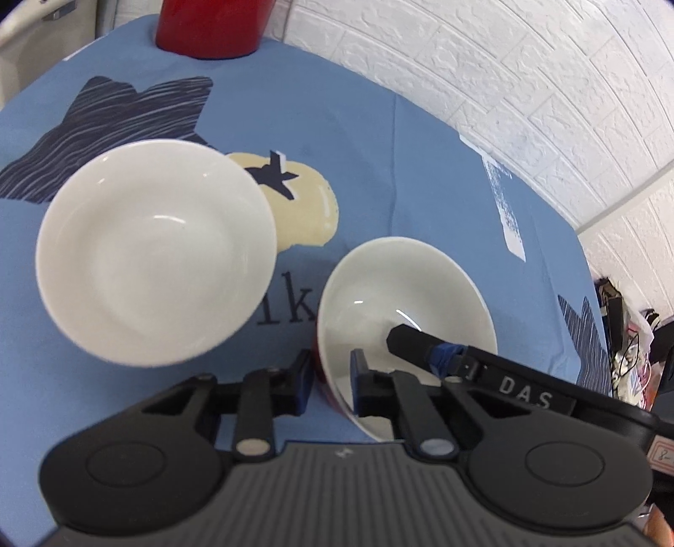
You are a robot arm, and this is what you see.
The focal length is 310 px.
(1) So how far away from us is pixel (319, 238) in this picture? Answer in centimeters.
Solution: 21.5 centimeters from the camera.
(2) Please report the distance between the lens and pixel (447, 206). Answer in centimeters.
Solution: About 30.7 centimeters.
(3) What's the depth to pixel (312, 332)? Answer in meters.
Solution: 0.184 meters, roughly.
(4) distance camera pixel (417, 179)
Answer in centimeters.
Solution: I'd estimate 30.3 centimeters.
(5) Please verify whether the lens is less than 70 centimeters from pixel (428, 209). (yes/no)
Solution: yes
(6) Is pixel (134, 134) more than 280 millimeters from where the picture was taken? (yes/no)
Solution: no
